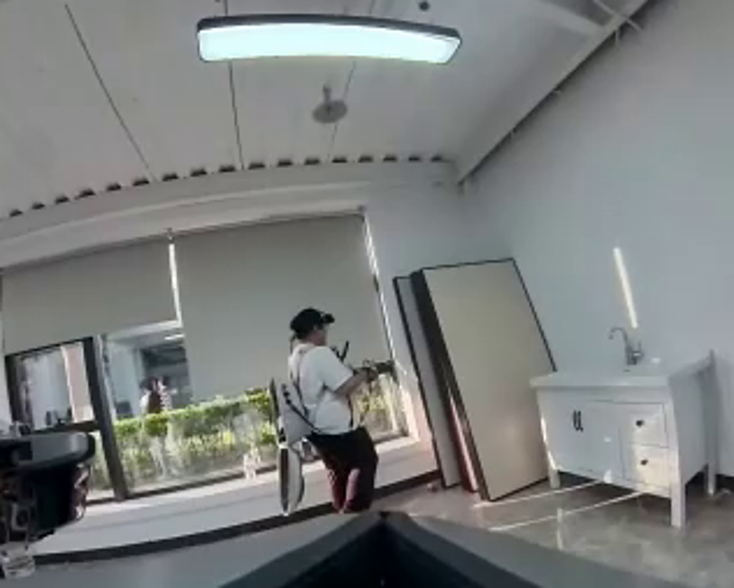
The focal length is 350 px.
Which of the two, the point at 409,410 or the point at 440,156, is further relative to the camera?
the point at 440,156

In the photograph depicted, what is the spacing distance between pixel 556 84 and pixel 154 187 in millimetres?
3169

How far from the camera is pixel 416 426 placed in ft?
9.56

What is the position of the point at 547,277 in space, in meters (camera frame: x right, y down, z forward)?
(1.454, -0.158, 2.651)

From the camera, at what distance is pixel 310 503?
2529mm

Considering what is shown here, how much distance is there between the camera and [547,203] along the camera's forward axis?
254.9 cm

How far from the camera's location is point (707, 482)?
131.0 cm

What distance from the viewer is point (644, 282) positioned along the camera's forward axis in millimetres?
1808

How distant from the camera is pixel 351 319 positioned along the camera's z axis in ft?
10.46

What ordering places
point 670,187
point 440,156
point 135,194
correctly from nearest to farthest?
point 670,187 → point 135,194 → point 440,156

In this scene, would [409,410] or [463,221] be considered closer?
[409,410]

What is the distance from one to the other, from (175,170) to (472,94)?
7.911ft

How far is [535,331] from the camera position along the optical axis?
8.982 ft

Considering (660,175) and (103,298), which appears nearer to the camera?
(660,175)

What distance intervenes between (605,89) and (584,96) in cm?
17.9

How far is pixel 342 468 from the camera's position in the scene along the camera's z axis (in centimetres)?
218.9

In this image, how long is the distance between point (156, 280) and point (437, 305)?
2.40m

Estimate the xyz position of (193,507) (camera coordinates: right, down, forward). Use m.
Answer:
(-1.399, 1.642, 2.322)

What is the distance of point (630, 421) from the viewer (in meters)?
1.49

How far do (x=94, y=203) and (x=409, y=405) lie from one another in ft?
10.70

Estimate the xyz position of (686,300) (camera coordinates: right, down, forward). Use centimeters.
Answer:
(179.2, -1.4, 154.7)

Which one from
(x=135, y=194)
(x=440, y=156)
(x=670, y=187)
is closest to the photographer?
(x=670, y=187)

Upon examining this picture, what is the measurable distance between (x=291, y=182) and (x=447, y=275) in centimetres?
156.2
